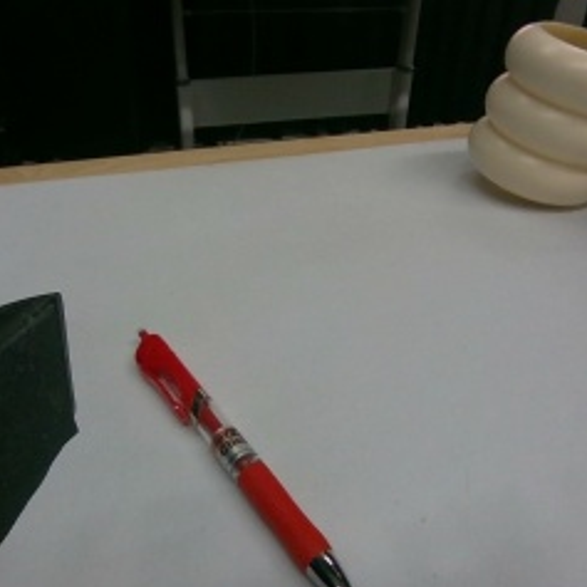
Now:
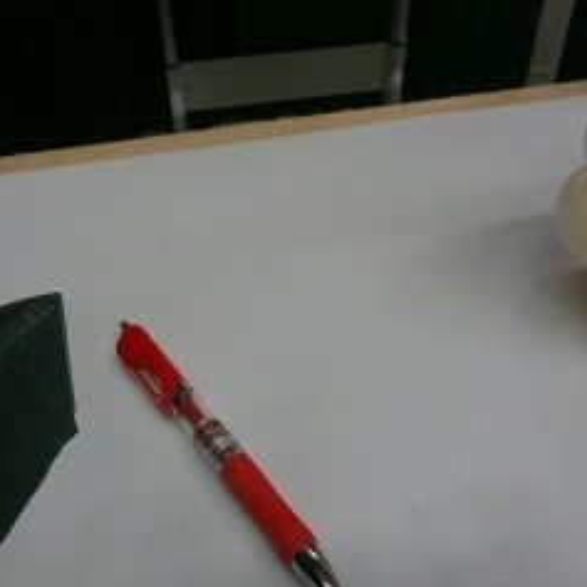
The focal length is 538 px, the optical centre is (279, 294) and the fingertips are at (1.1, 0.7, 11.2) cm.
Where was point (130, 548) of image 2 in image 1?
[145, 550]
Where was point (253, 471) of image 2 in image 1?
[270, 479]
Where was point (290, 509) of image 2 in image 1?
[305, 516]
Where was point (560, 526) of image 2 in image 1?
[567, 536]
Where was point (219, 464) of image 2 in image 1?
[236, 471]
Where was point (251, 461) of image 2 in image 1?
[267, 469]
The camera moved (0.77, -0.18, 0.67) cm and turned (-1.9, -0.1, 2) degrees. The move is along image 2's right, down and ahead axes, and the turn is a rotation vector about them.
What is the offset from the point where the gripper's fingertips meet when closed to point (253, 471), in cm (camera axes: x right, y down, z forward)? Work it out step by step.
In image 1: (270, 479)
Lens distortion: small
Without the rotation = (270, 479) rotated by (1.9, 0.1, -2) degrees = (277, 459)
Disparity in x = 277 - 253 = 24 px
Pixels from centre = 277 - 279 = -2 px
Depth = (focal length · move right - pixels from centre · move ahead) / disparity = (538 · 0.77 - (-2) · 0.67) / 24 = (414.26 - (-1.34)) / 24 = 415.6 / 24 = 17.3 cm
Right of the camera = (x - centre x) · depth / focal length = (253 - 279) · 17.3 / 538 = -0.8 cm
Down from the camera = (y - centre y) · depth / focal length = (471 - 294) · 17.3 / 538 = 5.7 cm
Offset = (right, down, depth) - fingertips = (-0.8, 5.7, 17.3) - (1.1, 0.7, 11.2) = (-1.9, 5.0, 6.1) cm
If I closed now, would that point be between the fingertips? no
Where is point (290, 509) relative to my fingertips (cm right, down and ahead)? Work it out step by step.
In image 1: (305, 516)
Lens distortion: small
Without the rotation = (305, 516) rotated by (1.9, 0.1, -2) degrees = (313, 494)
Disparity in x = 313 - 290 = 23 px
Pixels from centre = 313 - 279 = 34 px
Depth = (focal length · move right - pixels from centre · move ahead) / disparity = (538 · 0.77 - 34 · 0.67) / 23 = (414.26 - 22.78) / 23 = 391.48 / 23 = 17.0 cm
Right of the camera = (x - centre x) · depth / focal length = (290 - 279) · 17.0 / 538 = 0.3 cm
Down from the camera = (y - centre y) · depth / focal length = (509 - 294) · 17.0 / 538 = 6.8 cm
Offset = (right, down, depth) - fingertips = (0.3, 6.8, 17.0) - (1.1, 0.7, 11.2) = (-0.8, 6.1, 5.8) cm
If I closed now, would that point be between the fingertips? no
